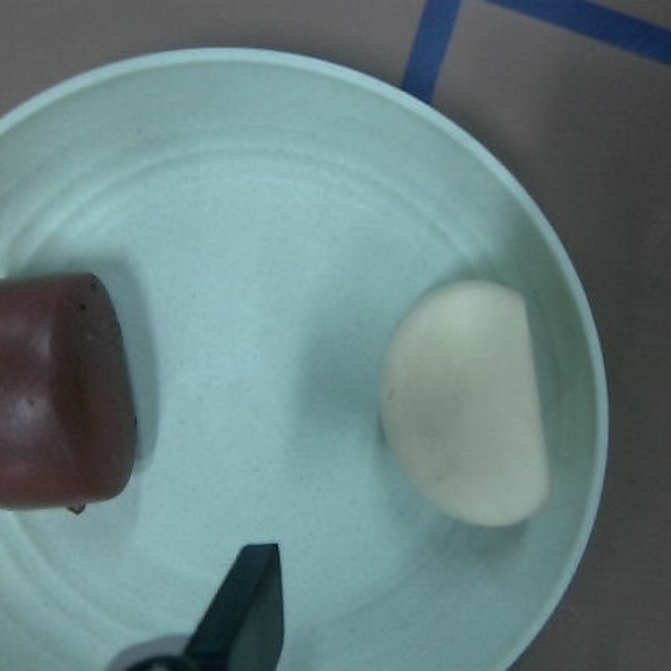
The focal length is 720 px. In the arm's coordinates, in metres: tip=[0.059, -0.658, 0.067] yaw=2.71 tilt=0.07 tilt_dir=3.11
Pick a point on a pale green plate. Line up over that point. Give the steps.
Pale green plate: pixel (266, 204)
Spot straight below the gripper: (484, 520)
Gap right in the picture ≈ -0.060 m
Gap up in the picture ≈ 0.082 m
Picture right, in the arm's axes = (cos(yaw), sin(yaw)) = (cos(2.71), sin(2.71)) = (-0.908, 0.418)
Picture up, in the arm's axes = (-sin(yaw), cos(yaw)) = (-0.418, -0.908)
Move = gap right × picture right + gap up × picture up = -0.060 × (-0.908, 0.418) + 0.082 × (-0.418, -0.908) = (0.020, -0.100) m
New position = tip + move = (0.059, -0.658) + (0.020, -0.100) = (0.079, -0.758) m
Distance to move = √(0.020² + (-0.100)²) = 0.102 m
Lined up before the move (within 0.02 m)? 0.102 ≥ 0.02, so no
